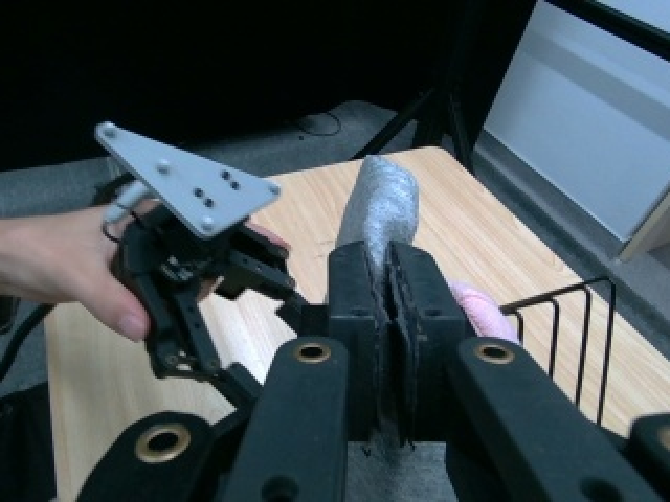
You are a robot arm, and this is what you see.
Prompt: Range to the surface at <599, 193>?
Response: Estimated at 149.1 centimeters.

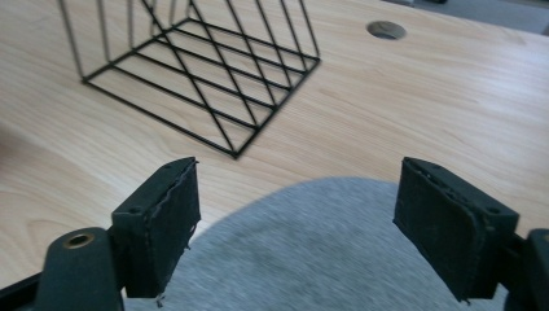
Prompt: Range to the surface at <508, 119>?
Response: Estimated at 25.7 centimeters.

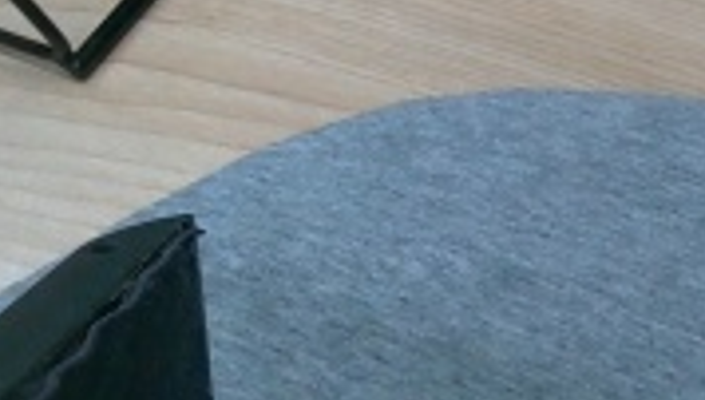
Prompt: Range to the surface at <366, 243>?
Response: Estimated at 15.4 centimeters.

